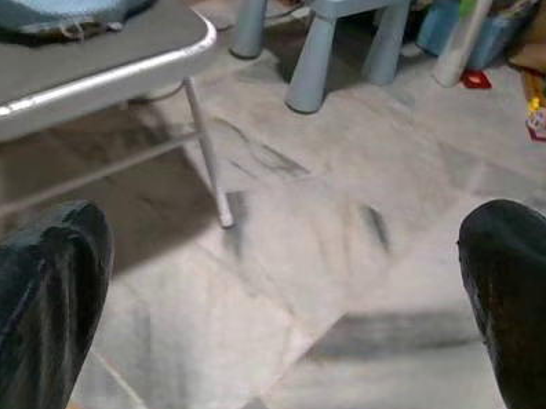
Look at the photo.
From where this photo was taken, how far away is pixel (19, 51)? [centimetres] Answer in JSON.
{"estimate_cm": 67}
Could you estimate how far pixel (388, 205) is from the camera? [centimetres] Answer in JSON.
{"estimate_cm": 113}
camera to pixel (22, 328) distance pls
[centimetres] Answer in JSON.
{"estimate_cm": 6}
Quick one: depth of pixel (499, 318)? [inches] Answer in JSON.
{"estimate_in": 4}
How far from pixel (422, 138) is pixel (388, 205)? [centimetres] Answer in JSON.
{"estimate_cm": 24}
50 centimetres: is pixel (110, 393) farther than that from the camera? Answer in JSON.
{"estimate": true}
